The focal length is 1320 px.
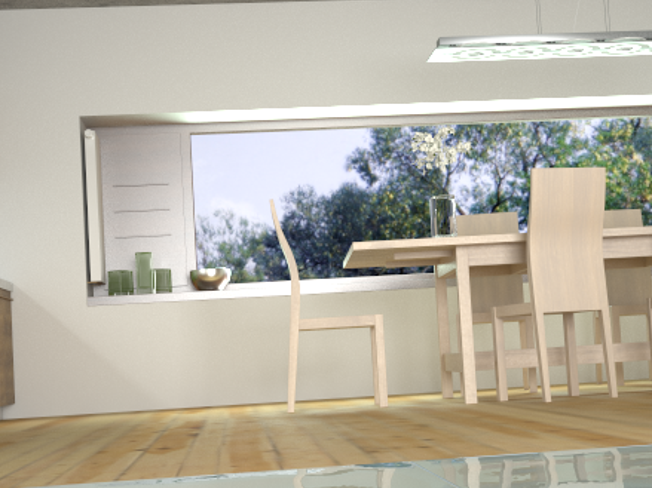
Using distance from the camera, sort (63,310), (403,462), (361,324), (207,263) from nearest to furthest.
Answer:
(403,462), (361,324), (63,310), (207,263)

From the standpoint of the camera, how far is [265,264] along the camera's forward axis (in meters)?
8.42

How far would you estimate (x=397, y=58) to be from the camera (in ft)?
26.8

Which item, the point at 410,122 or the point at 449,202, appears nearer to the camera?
the point at 449,202

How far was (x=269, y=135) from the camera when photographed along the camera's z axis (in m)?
8.49

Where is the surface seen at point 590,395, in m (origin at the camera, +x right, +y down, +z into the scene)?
(1.23, 0.71, 6.10)

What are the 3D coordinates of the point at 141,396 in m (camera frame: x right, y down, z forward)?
(-1.09, 0.91, 7.86)

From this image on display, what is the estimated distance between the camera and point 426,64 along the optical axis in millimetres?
8173

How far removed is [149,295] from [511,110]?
264 centimetres

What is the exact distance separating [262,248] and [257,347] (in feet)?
2.53

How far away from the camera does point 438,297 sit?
22.7 ft

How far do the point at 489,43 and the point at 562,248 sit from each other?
1.29m

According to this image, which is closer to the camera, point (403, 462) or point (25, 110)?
point (403, 462)

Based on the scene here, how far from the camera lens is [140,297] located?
7.91 m

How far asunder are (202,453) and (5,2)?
15.9 ft

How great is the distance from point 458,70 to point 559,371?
77.6 inches

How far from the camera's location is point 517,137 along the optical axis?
28.3 ft

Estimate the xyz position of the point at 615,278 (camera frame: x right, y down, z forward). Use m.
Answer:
(1.68, 0.20, 7.57)

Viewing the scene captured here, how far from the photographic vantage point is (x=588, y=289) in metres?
5.78

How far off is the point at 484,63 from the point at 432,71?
1.10ft

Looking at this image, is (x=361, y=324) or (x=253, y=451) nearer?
(x=253, y=451)

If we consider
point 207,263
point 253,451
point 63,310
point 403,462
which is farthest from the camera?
point 207,263

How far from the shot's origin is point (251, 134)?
8.49m
